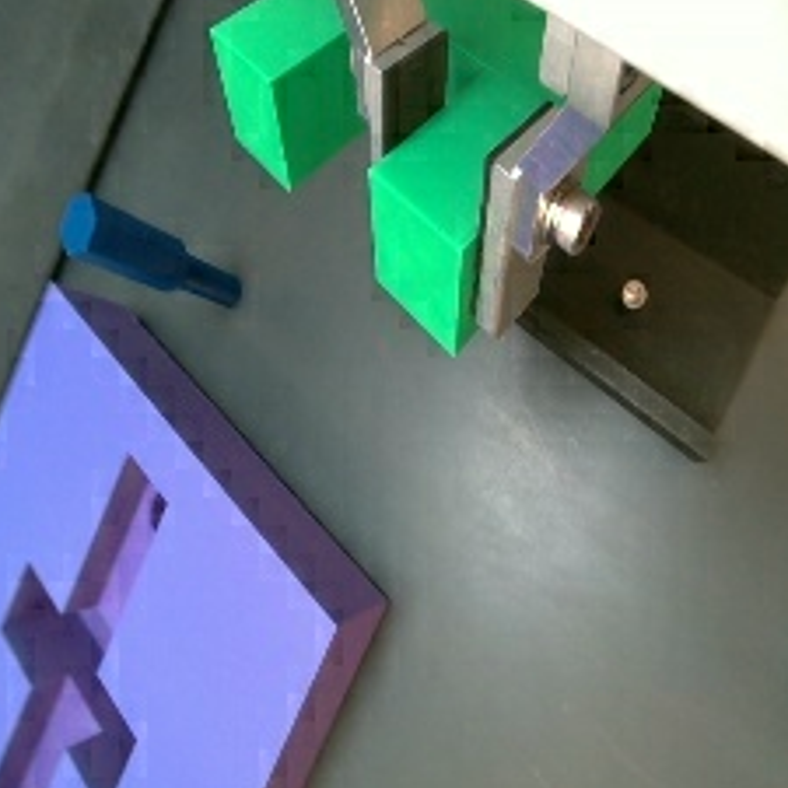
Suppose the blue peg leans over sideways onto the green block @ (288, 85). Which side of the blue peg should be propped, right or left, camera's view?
right
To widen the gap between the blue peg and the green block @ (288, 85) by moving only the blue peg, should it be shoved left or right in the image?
left
